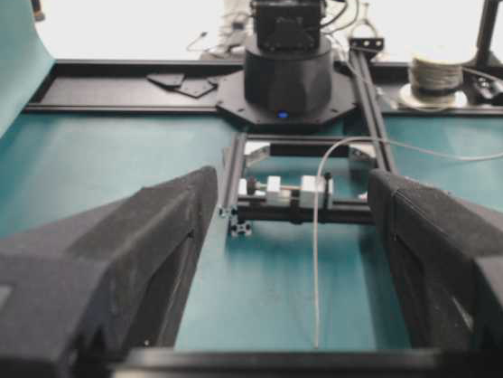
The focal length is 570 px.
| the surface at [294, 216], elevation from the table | 0.025 meters. |
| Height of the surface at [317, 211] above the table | 0.030 meters. |
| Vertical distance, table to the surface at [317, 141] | 0.030 meters. |
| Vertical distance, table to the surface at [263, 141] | 0.029 meters. |
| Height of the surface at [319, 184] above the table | 0.053 meters. |
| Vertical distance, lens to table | 0.370 meters. |
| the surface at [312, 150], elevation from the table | 0.021 meters. |
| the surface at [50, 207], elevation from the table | 0.000 meters. |
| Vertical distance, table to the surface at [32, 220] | 0.000 meters. |
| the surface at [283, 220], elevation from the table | 0.018 meters. |
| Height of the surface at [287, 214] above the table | 0.027 meters. |
